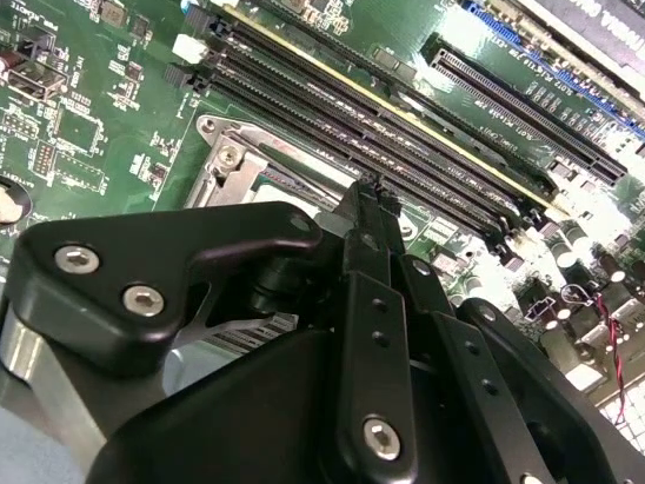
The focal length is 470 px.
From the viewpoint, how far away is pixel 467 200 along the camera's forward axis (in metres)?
0.19

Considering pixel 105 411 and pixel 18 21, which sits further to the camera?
pixel 18 21

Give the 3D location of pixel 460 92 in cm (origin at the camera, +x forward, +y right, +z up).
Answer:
(17.0, 5.1, 5.5)

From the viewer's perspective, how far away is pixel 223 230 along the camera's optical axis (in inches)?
3.76

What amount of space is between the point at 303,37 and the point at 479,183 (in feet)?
0.29

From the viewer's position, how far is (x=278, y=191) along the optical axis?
190 mm

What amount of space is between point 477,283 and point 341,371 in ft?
0.51

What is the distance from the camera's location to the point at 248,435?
0.06 metres

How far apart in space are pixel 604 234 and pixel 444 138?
10.6 centimetres

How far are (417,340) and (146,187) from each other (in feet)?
0.48

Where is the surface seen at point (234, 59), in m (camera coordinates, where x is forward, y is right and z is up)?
(0.164, -0.031, 0.064)

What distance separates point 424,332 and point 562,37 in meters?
0.07

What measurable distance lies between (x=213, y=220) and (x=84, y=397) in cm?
4.2

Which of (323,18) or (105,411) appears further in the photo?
(323,18)

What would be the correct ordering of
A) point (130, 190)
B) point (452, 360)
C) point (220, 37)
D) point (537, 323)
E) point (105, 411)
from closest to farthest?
point (105, 411)
point (452, 360)
point (220, 37)
point (130, 190)
point (537, 323)

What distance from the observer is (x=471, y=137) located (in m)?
0.17

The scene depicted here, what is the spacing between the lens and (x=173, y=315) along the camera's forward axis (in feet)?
0.24

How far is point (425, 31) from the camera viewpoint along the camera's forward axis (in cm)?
15.9

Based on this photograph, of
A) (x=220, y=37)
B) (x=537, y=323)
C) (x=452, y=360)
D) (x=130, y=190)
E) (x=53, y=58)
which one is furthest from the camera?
(x=537, y=323)

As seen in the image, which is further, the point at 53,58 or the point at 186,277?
the point at 53,58

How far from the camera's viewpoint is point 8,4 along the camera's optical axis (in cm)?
16.2

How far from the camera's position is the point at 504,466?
6.6 centimetres

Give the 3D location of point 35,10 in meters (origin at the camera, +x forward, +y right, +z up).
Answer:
(0.163, -0.100, 0.081)
